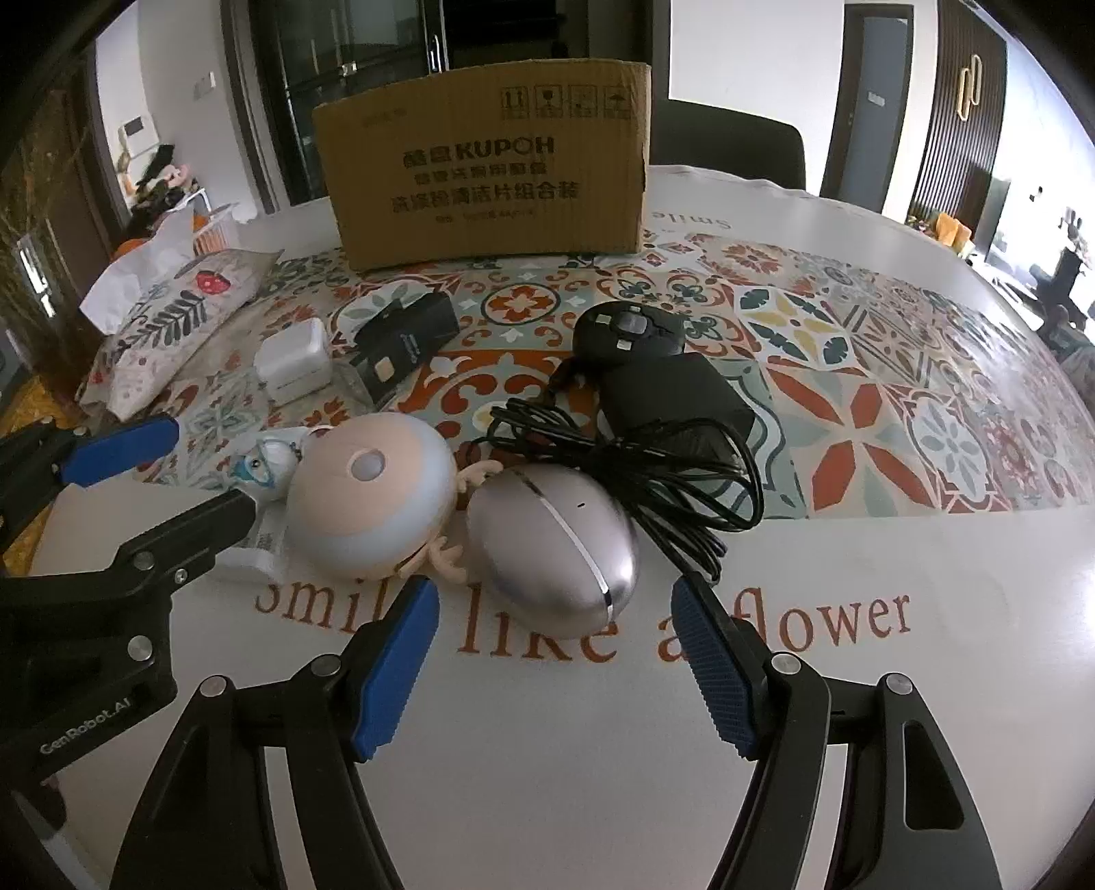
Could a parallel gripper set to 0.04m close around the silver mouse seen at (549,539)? no
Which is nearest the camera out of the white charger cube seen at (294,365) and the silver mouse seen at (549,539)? the silver mouse
